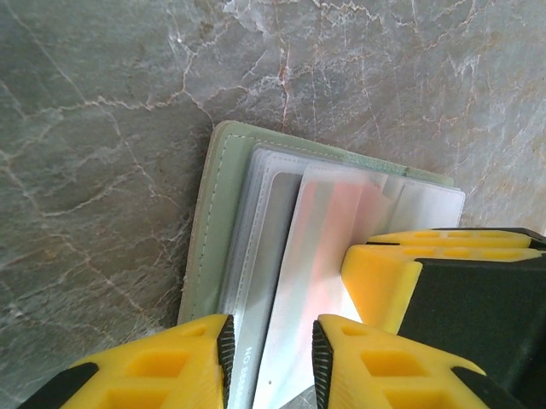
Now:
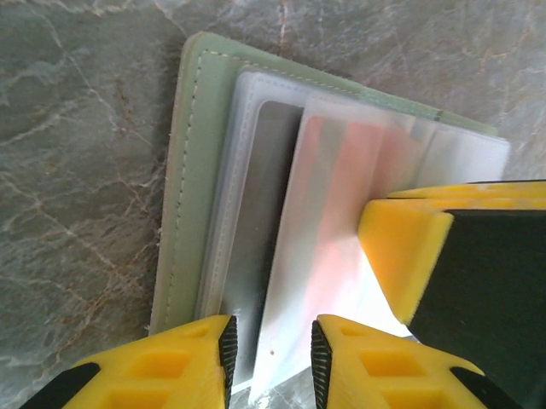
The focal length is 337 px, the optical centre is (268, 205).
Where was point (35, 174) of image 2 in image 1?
[88, 235]
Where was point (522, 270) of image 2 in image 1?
[474, 307]
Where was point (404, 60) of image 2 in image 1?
[378, 127]
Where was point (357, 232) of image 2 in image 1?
[340, 272]
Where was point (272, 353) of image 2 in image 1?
[270, 382]
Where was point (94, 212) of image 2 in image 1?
[130, 264]
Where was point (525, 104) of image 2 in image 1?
[473, 156]
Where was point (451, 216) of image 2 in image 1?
[421, 264]
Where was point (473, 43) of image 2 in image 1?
[430, 111]
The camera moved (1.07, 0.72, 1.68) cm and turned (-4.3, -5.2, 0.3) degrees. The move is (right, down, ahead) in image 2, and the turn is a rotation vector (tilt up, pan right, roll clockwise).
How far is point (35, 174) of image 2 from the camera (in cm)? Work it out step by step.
In image 1: (88, 235)
Lens distortion: small
Without the rotation = (88, 235) rotated by (4.3, 5.2, -0.3) degrees = (126, 210)
Disparity in x = 126 - 35 = 91 px
Pixels from centre = 126 - 268 = -142 px
Depth = (focal length · move right - pixels from centre · move ahead) / disparity = (337 · 1.07 - (-142) · 1.68) / 91 = (360.59 - (-238.56)) / 91 = 599.15 / 91 = 6.6 cm
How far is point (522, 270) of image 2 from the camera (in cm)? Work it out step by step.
In image 1: (474, 307)
Lens distortion: small
Without the rotation = (474, 307) rotated by (4.3, 5.2, -0.3) degrees = (514, 284)
Disparity in y = 284 - 270 = 14 px
Pixels from centre = 284 - 205 = 79 px
Depth = (focal length · move down - pixels from centre · move ahead) / disparity = (337 · 0.72 - 79 · 1.68) / 14 = (242.64 - 132.72) / 14 = 109.92 / 14 = 7.9 cm
